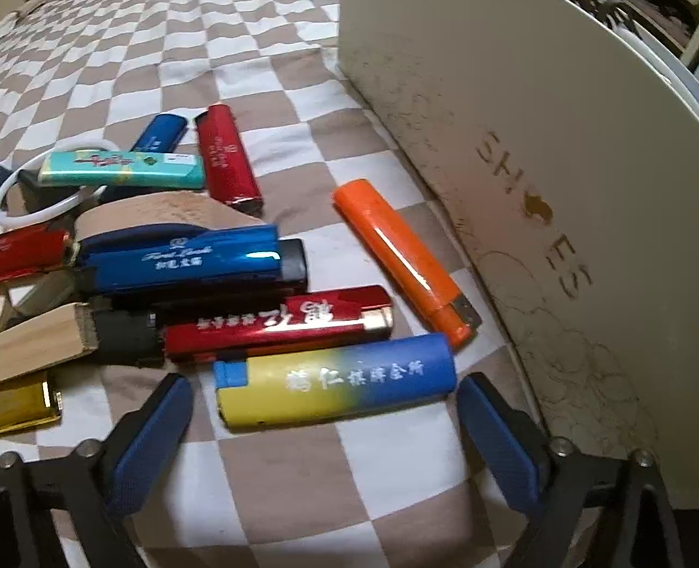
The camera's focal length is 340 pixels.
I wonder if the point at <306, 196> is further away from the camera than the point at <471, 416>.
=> Yep.
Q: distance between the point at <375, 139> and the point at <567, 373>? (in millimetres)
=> 147 millimetres.
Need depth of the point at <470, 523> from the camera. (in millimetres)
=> 93 millimetres.
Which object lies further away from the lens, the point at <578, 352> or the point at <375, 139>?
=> The point at <375, 139>.
